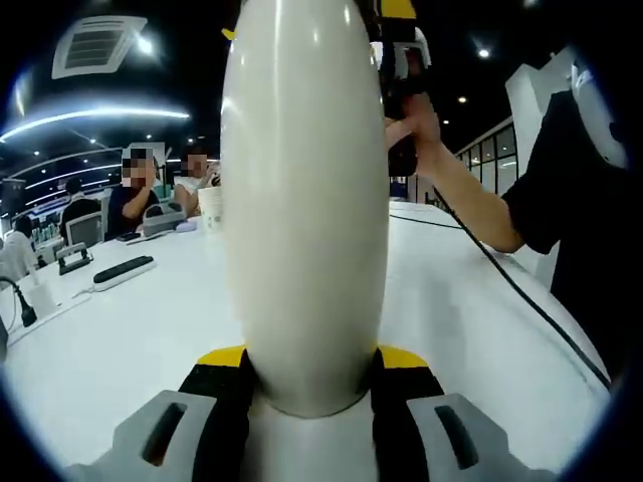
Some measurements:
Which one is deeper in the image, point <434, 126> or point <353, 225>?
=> Probably point <434, 126>.
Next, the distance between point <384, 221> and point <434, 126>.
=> Somewhere around 16.6 cm.
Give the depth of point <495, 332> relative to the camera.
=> Estimated at 11.2 cm.
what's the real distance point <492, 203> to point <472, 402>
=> Roughly 24.6 cm in a straight line.
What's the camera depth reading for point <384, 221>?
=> 7.1 cm from the camera.
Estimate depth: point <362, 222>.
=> Approximately 6.3 cm.
